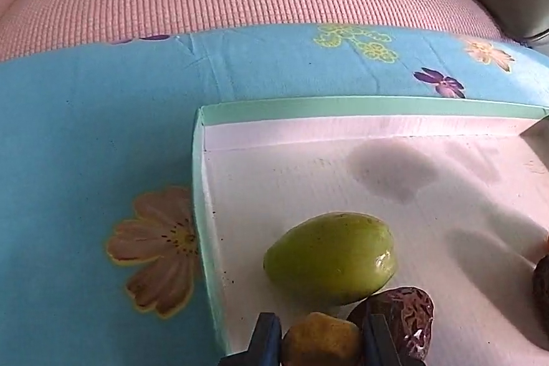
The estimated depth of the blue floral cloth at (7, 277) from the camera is 5.6 inches.
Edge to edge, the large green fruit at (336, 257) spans 1.4 inches.
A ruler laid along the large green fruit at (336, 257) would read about 2.1 inches.
